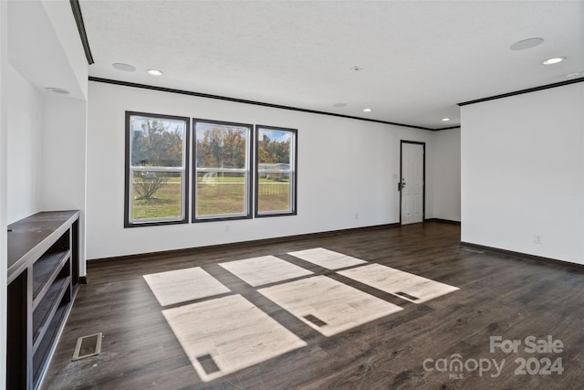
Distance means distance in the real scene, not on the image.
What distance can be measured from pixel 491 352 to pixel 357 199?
4765mm

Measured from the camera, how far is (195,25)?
2.70 m

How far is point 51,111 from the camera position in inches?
128

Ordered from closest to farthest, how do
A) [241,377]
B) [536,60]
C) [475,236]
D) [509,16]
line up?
[241,377] < [509,16] < [536,60] < [475,236]

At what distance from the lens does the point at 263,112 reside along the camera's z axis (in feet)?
18.0

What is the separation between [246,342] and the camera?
2281mm

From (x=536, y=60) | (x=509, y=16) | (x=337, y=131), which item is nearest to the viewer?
(x=509, y=16)

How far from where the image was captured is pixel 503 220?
4.89m

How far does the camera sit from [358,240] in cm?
593

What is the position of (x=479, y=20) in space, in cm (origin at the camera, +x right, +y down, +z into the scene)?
(157, -146, 258)

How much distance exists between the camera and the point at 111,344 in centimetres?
225

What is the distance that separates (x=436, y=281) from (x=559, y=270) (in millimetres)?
1868

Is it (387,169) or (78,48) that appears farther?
(387,169)

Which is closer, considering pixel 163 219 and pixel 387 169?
pixel 163 219

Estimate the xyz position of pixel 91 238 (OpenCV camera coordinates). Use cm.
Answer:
(-271, 59, 415)

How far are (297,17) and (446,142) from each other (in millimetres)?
6678

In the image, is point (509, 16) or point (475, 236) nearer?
point (509, 16)

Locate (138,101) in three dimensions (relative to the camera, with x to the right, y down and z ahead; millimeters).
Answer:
(-2201, -1332, 4391)

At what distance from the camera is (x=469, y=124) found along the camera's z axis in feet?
17.3

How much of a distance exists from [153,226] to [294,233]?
8.26 feet

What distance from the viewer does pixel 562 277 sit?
3.77 meters

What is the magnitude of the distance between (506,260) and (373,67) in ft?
11.2

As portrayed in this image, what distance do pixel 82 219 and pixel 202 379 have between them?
2.45 m
